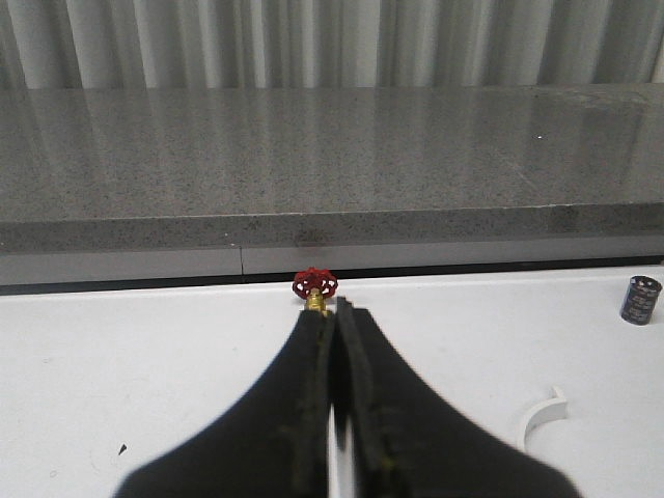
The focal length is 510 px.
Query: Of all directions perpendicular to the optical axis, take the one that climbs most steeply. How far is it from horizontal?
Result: 59 degrees.
